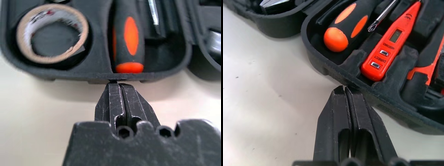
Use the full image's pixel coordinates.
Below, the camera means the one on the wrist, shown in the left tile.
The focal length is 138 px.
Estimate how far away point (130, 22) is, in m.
0.11
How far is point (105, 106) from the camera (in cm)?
7.1
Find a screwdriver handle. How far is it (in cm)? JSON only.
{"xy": [125, 41], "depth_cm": 10.7}
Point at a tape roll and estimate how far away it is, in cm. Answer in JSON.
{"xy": [51, 32], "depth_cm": 11.5}
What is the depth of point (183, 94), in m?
0.12
